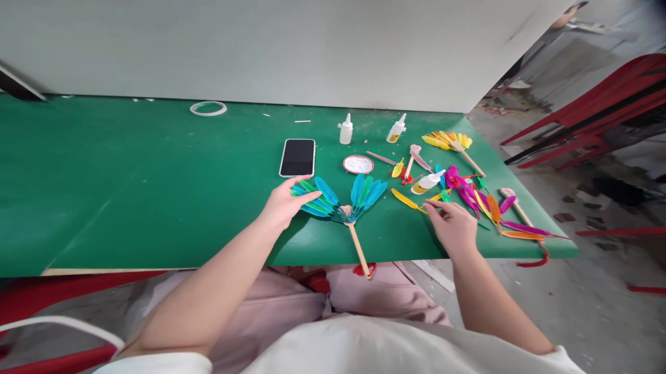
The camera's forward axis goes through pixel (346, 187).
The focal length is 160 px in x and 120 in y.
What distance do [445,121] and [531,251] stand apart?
51.3 centimetres

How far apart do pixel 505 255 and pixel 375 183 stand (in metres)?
0.319

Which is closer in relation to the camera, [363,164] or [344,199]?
[344,199]

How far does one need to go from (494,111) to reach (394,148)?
2.429 meters

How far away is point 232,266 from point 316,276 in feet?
1.099

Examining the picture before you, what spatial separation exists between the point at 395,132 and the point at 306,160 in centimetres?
24.8

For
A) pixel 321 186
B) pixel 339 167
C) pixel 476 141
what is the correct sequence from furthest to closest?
pixel 476 141 > pixel 339 167 > pixel 321 186

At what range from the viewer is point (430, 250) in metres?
0.299

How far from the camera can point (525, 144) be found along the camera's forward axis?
5.344 ft

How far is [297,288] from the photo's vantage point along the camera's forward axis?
1.186 ft

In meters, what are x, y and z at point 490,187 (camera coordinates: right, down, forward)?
(0.349, -0.001, 0.394)

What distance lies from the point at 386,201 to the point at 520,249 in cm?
28.7

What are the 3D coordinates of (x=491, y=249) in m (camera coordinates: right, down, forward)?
(0.289, 0.162, 0.323)

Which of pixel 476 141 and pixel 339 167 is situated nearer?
pixel 339 167

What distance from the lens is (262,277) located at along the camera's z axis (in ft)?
1.067

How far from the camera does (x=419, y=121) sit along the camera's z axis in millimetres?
532

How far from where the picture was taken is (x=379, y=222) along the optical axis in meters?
0.317

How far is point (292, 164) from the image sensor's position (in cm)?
37.7

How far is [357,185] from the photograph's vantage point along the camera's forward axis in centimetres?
32.4

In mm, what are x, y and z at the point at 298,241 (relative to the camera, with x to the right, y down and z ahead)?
(-83, 125, 289)

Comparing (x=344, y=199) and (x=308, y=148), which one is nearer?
(x=344, y=199)

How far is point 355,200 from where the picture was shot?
1.031ft

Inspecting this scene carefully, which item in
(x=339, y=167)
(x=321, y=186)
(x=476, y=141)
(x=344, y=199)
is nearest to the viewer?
(x=321, y=186)
